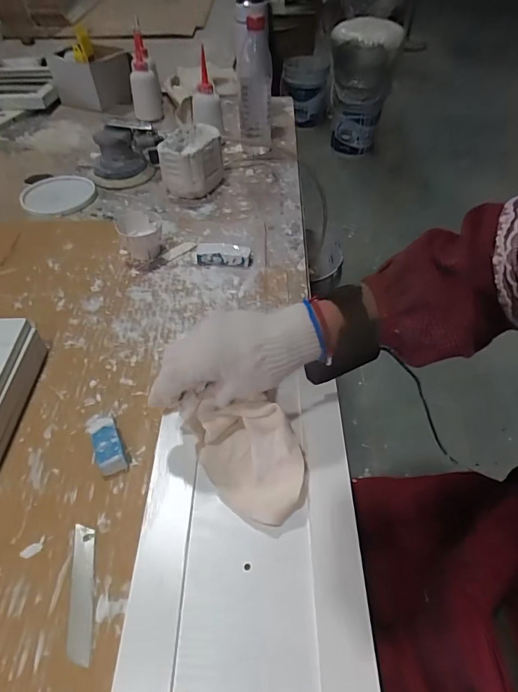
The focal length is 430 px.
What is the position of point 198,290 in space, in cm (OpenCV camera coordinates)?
(-8.1, -7.5, 57.5)

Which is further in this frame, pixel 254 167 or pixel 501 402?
pixel 501 402

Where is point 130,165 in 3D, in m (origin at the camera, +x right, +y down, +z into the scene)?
(-0.233, -0.325, 0.777)

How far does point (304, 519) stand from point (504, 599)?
0.490 feet

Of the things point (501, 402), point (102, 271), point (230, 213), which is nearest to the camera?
point (102, 271)

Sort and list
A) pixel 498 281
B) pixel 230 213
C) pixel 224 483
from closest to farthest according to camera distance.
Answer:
1. pixel 498 281
2. pixel 224 483
3. pixel 230 213

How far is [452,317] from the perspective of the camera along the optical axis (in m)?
0.333

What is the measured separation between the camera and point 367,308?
351mm

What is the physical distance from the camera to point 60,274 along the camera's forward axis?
59.9 cm

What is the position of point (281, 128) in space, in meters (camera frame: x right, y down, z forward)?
(0.050, -0.488, 0.967)

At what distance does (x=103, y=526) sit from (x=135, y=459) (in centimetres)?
6.5

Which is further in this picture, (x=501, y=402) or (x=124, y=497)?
(x=501, y=402)

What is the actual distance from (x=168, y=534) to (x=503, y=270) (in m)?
0.328

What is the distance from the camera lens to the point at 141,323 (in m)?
0.531

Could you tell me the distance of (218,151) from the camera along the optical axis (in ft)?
2.395

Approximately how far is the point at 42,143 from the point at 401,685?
109.4 cm

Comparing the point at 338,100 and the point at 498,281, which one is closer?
the point at 498,281

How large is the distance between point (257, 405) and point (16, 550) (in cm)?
23.2

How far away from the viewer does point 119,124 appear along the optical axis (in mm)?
744

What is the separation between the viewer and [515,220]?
1.012ft

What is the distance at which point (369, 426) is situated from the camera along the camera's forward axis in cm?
132.1

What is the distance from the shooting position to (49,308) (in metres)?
0.553

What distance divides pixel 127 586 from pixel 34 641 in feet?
0.230
